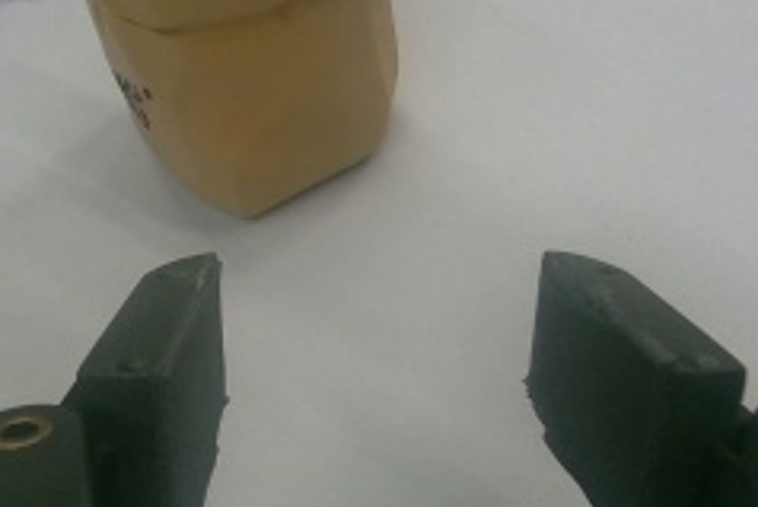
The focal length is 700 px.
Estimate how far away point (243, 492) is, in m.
0.144
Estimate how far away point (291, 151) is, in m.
0.169
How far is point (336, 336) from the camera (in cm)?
16.3
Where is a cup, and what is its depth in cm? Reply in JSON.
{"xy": [243, 52], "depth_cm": 14.5}
